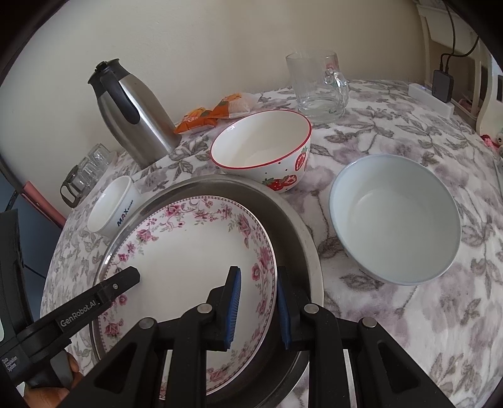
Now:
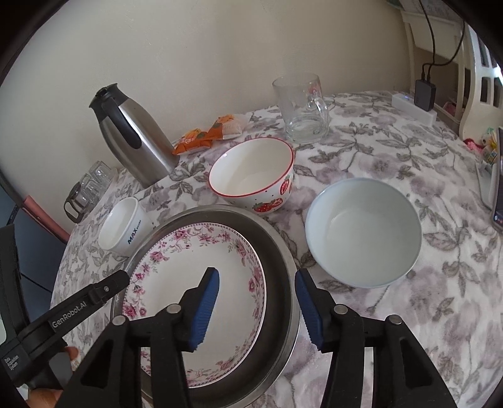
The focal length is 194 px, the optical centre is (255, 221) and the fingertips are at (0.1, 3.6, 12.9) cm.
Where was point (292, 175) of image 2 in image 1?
[308, 151]
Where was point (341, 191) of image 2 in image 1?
[369, 168]
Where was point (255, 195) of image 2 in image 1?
[266, 167]
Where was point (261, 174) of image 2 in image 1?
[272, 149]
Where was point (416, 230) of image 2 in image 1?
[453, 218]
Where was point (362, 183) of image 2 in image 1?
[392, 161]
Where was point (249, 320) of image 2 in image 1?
[251, 318]
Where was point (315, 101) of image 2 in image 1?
[334, 75]
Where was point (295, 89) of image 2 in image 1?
[311, 64]
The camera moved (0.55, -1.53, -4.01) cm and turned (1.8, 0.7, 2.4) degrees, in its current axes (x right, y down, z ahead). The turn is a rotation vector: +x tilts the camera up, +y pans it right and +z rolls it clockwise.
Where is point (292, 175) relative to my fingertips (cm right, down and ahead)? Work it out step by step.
In image 1: (308, 151)
Lens distortion: too large to triangulate
Depth ~ 22.5 cm
Right of the camera ~ 4.5 cm
Down from the camera ~ -5.5 cm
From the fingertips = (right, down, depth) - fingertips = (4.5, -5.5, 22.5) - (0.1, 3.6, 12.9) = (4.4, -9.1, 9.6) cm
If I closed now, would that point be between the fingertips? no
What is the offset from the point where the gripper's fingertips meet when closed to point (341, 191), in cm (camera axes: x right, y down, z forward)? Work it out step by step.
In image 1: (369, 168)
Lens distortion: too large to triangulate
Depth ~ 18.7 cm
Right of the camera ~ 9.0 cm
Down from the camera ~ -3.1 cm
From the fingertips = (right, down, depth) - fingertips = (9.0, -3.1, 18.7) - (0.1, 3.6, 12.9) = (8.9, -6.7, 5.8) cm
If I closed now, would that point be between the fingertips? no
